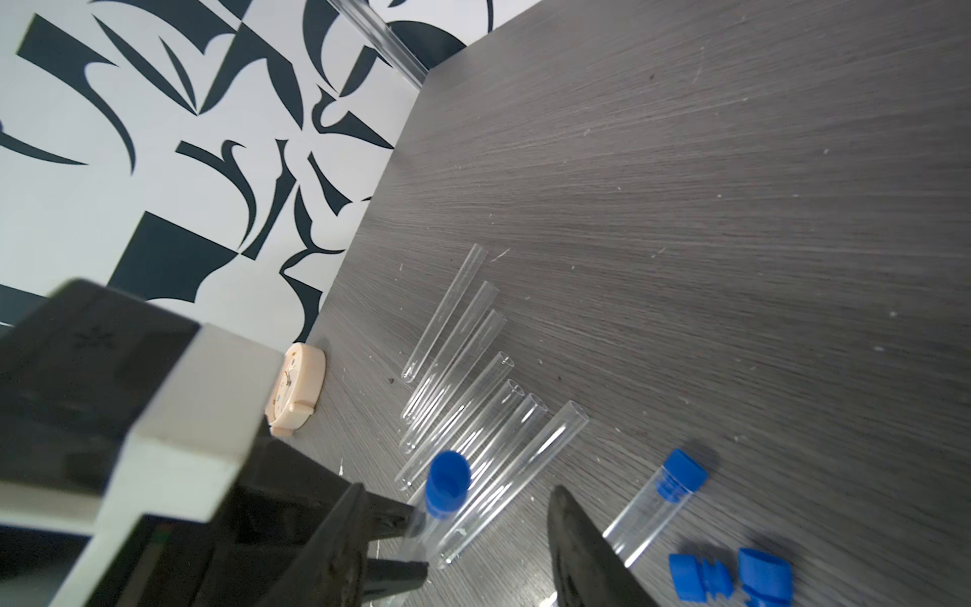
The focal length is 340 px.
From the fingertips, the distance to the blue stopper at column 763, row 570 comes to 0.123 metres.
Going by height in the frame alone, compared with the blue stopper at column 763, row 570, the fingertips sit higher.
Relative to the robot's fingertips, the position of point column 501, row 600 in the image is lower.
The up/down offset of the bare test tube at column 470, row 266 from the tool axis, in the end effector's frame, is 0.038 metres down.
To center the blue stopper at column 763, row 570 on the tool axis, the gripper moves 0.111 metres right and 0.052 metres down.
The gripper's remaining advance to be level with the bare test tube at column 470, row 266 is 0.277 metres.
